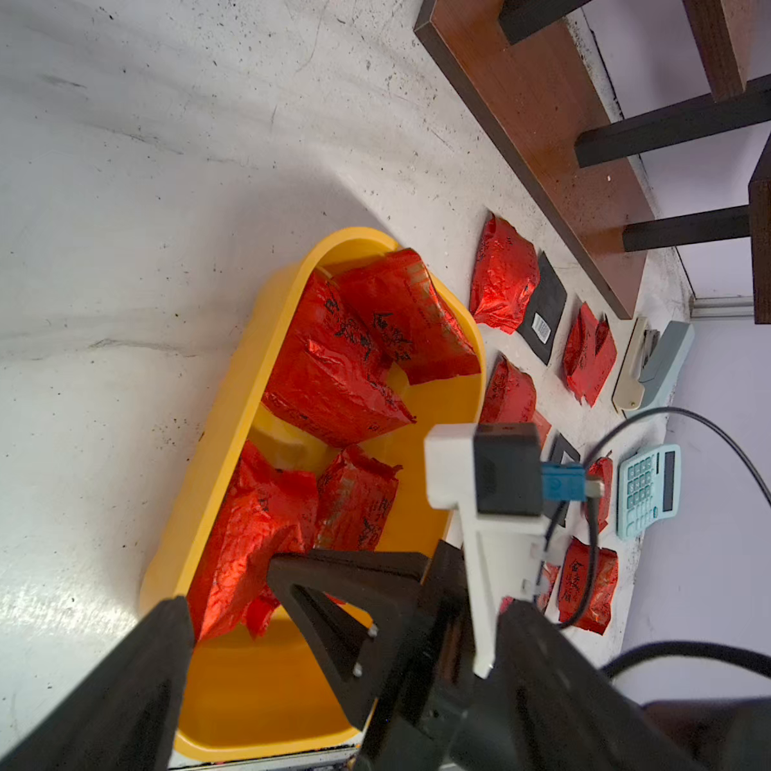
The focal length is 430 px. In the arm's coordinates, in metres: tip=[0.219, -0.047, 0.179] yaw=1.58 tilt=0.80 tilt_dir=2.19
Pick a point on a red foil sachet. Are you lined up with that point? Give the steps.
Red foil sachet: at (389, 290)
Going straight down, the gripper lands at: (142, 473)
Gap right in the picture ≈ 0.119 m
Gap up in the picture ≈ 0.091 m
Picture right, in the arm's axes = (cos(yaw), sin(yaw)) = (cos(1.58), sin(1.58)) = (-0.009, 1.000)
Picture up, in the arm's axes = (-sin(yaw), cos(yaw)) = (-1.000, -0.009)
Move = gap right × picture right + gap up × picture up = 0.119 × (-0.009, 1.000) + 0.091 × (-1.000, -0.009) = (-0.092, 0.118) m
Goal = tip + move = (0.219, -0.047) + (-0.092, 0.118) = (0.127, 0.071) m
Distance to move = √((-0.092)² + 0.118²) = 0.150 m
Lined up (within 0.02 m)? 0.150 ≥ 0.02, so no
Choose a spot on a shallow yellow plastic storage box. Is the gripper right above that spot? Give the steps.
Shallow yellow plastic storage box: at (260, 705)
Going straight down, the gripper lands at: (142, 473)
Gap right in the picture ≈ 0.046 m
Gap up in the picture ≈ -0.116 m
Picture right, in the arm's axes = (cos(yaw), sin(yaw)) = (cos(1.58), sin(1.58)) = (-0.009, 1.000)
Picture up, in the arm's axes = (-sin(yaw), cos(yaw)) = (-1.000, -0.009)
Move = gap right × picture right + gap up × picture up = 0.046 × (-0.009, 1.000) + (-0.116) × (-1.000, -0.009) = (0.116, 0.047) m
Goal = tip + move = (0.219, -0.047) + (0.116, 0.047) = (0.335, 0.000) m
Distance to move = √(0.116² + 0.047²) = 0.125 m
Lined up (within 0.02 m)? 0.125 ≥ 0.02, so no
